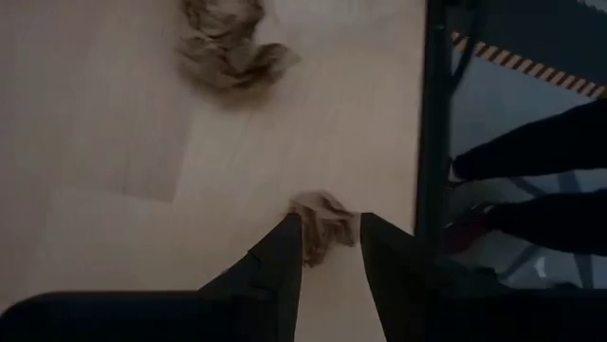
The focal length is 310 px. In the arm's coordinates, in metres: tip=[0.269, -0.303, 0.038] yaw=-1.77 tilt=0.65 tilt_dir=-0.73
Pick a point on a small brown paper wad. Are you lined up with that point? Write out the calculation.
Small brown paper wad: pixel (323, 220)
Spot straight below the gripper: (307, 228)
Offset right in the image ≈ 0.007 m
Offset up in the image ≈ 0.004 m
Image right, in the arm's axes = (cos(yaw), sin(yaw)) = (cos(-1.77), sin(-1.77)) = (-0.198, -0.980)
Image up, in the arm's axes = (-sin(yaw), cos(yaw)) = (0.980, -0.198)
Move = offset right × image right + offset up × image up = 0.007 × (-0.198, -0.980) + 0.004 × (0.980, -0.198) = (0.003, -0.008) m
Goal = tip + move = (0.269, -0.303) + (0.003, -0.008) = (0.272, -0.311) m
Length of the move = √(0.003² + (-0.008)²) = 0.009 m
Lined up (within 0.02 m)? 0.009 < 0.02, so yes
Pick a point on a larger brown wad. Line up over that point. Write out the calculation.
Larger brown wad: pixel (228, 47)
Spot straight below the gripper: (307, 228)
Offset right in the image ≈ -0.039 m
Offset up in the image ≈ 0.075 m
Image right, in the arm's axes = (cos(yaw), sin(yaw)) = (cos(-1.77), sin(-1.77)) = (-0.198, -0.980)
Image up, in the arm's axes = (-sin(yaw), cos(yaw)) = (0.980, -0.198)
Move = offset right × image right + offset up × image up = -0.039 × (-0.198, -0.980) + 0.075 × (0.980, -0.198) = (0.081, 0.023) m
Goal = tip + move = (0.269, -0.303) + (0.081, 0.023) = (0.350, -0.280) m
Length of the move = √(0.081² + 0.023²) = 0.084 m
Lined up before moving (within 0.02 m)? 0.084 ≥ 0.02, so no
